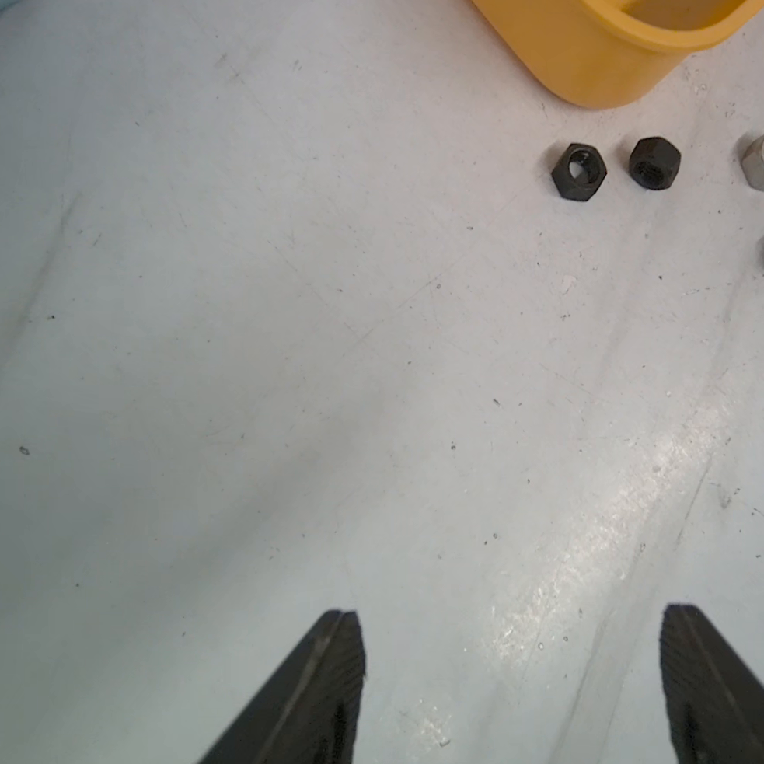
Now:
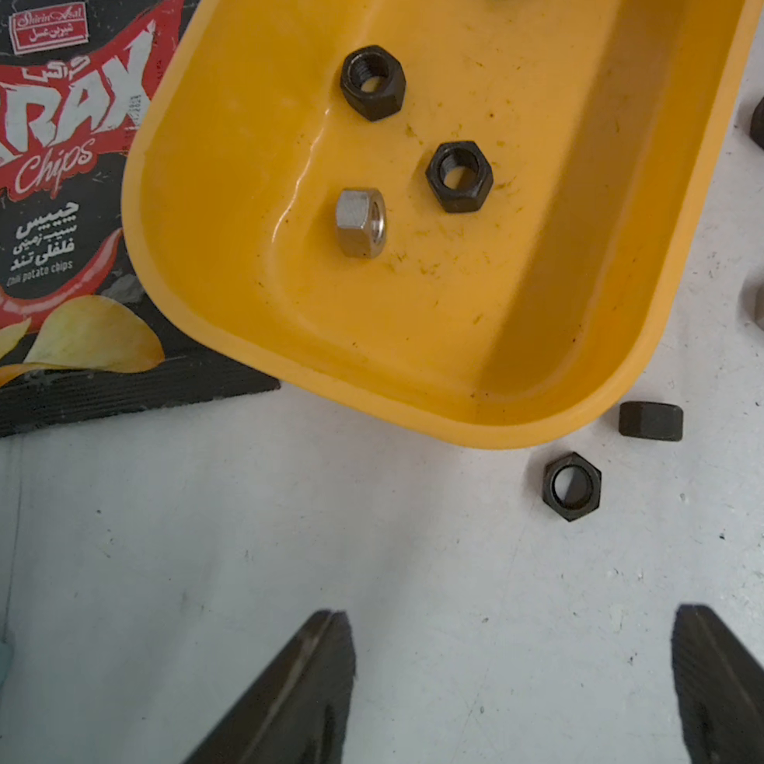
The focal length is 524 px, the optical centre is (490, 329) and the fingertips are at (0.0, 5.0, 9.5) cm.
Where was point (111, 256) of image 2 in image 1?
out of view
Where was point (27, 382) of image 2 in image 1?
out of view
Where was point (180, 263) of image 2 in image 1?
out of view
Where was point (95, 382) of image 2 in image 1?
out of view
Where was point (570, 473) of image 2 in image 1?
[579, 169]
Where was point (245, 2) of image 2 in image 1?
out of view
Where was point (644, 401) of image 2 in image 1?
[662, 138]
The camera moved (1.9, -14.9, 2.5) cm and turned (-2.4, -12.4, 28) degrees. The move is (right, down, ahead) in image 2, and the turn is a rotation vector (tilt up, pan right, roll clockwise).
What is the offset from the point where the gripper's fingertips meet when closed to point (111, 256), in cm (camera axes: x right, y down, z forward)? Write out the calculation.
Same point in image 1: out of view, so can't triangulate
Estimated depth ~ 20.0 cm
Right of the camera ~ -14.5 cm
Down from the camera ~ -2.6 cm
From the fingertips = (right, down, depth) - fingertips = (-14.5, -2.6, 20.0) - (0.0, 5.0, 9.5) = (-14.5, -7.6, 10.5) cm
Would the fingertips close on that exact spot? no
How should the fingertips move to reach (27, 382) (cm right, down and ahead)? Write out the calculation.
Same point in image 1: out of view, so can't triangulate
Estimated depth ~ 19.4 cm
Right of the camera ~ -17.2 cm
Down from the camera ~ 1.8 cm
From the fingertips = (right, down, depth) - fingertips = (-17.2, 1.8, 19.4) - (0.0, 5.0, 9.5) = (-17.2, -3.2, 9.9) cm
Would the fingertips close on that exact spot? no
